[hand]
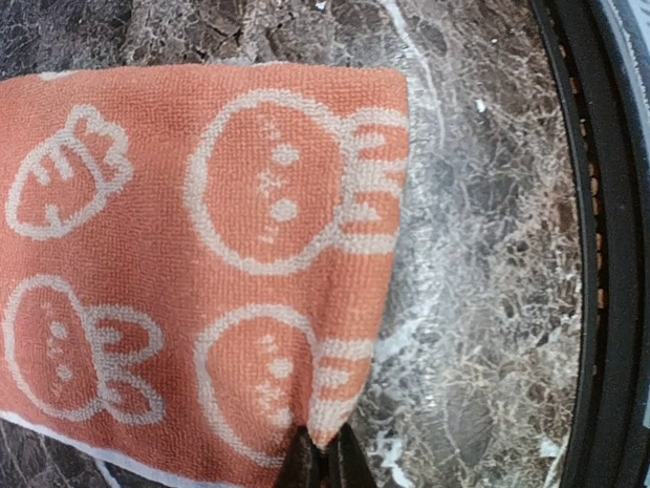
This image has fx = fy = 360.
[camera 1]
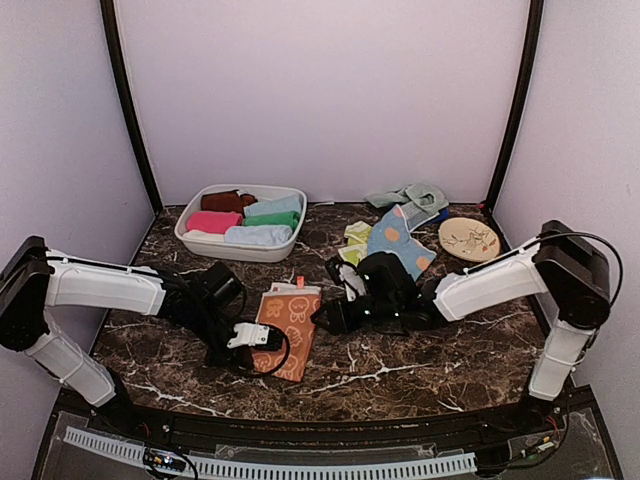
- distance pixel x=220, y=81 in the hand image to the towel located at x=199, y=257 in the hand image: 0.050 meters.
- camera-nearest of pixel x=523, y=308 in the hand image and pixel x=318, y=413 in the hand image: Pixel x=318, y=413 in the hand image.
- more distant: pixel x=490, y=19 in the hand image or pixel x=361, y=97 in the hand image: Pixel x=490, y=19 in the hand image.
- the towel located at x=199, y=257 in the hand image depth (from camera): 0.094 meters.
